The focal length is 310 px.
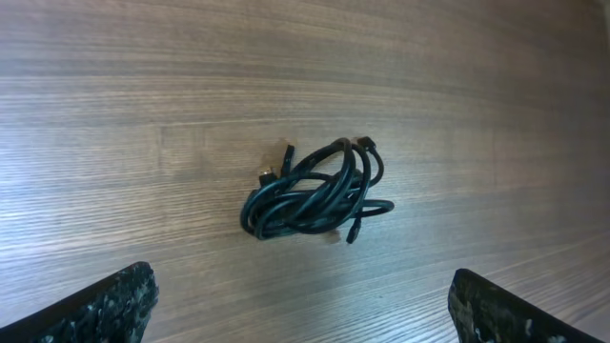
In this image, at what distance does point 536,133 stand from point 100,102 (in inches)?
25.50

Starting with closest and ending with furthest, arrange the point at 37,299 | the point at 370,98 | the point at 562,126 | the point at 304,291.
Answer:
1. the point at 37,299
2. the point at 304,291
3. the point at 370,98
4. the point at 562,126

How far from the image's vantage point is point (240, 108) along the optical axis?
1.012 ft

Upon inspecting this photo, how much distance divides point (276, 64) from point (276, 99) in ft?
0.127

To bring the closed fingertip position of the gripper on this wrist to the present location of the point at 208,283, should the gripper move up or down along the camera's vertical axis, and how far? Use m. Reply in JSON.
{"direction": "down", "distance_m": 0.068}

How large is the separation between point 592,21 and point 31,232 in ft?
3.318

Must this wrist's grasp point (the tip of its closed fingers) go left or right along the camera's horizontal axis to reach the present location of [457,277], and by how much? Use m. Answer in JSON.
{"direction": "right", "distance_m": 0.047}

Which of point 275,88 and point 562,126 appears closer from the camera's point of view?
point 275,88

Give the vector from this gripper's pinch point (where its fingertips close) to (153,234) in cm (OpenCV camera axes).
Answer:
(-13.0, 2.0, 17.1)

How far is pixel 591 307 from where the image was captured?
1.918 ft

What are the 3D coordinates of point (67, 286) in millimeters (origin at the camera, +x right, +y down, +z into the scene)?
(-185, 88, 237)

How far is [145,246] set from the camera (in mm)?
262

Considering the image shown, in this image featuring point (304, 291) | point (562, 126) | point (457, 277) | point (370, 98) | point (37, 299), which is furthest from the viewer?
point (562, 126)

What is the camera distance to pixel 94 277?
0.803 ft

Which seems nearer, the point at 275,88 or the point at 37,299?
the point at 37,299

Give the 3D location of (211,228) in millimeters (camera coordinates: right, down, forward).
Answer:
(-88, 52, 287)

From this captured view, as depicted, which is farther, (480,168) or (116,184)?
(480,168)

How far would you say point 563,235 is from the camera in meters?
0.559

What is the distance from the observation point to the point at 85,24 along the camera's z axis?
25.4 cm

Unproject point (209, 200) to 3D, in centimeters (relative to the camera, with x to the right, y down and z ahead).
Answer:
(-9.0, 2.6, 28.8)

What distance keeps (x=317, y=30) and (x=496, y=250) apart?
0.413 m

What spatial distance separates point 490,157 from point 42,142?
54.9 centimetres

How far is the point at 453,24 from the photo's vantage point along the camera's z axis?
18.19 inches

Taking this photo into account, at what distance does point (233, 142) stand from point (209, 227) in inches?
3.31

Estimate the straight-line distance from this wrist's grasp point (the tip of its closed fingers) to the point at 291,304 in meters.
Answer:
0.244

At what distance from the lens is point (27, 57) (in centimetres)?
23.6

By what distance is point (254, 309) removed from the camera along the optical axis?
0.300 m
